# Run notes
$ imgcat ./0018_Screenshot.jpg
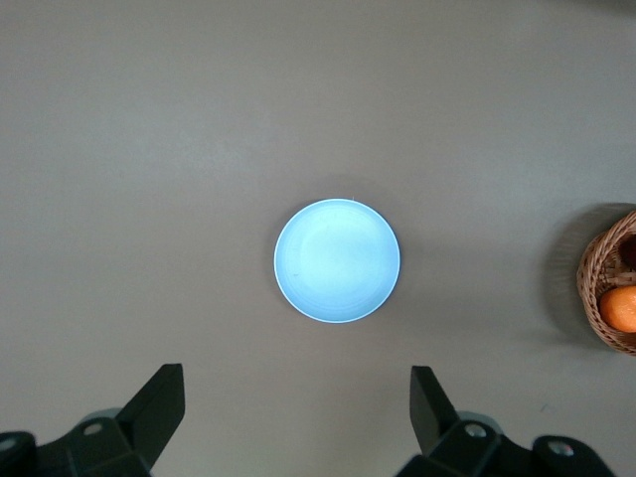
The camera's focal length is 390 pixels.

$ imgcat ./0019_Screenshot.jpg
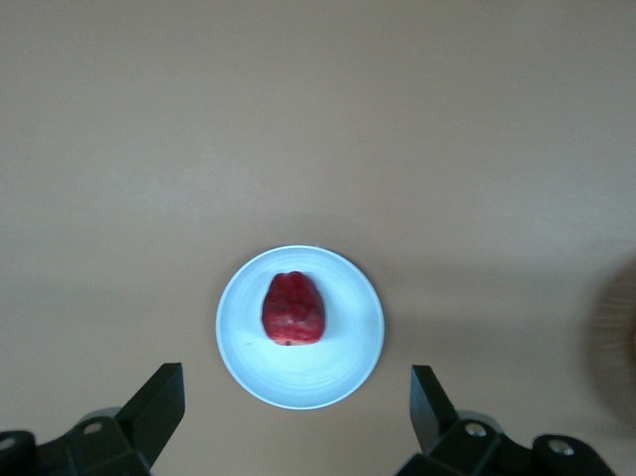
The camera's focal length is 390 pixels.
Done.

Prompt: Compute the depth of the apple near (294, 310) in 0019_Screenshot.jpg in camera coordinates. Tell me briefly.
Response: 41.1 cm from the camera.

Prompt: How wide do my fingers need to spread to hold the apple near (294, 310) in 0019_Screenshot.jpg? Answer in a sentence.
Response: It measures about 6.6 cm.

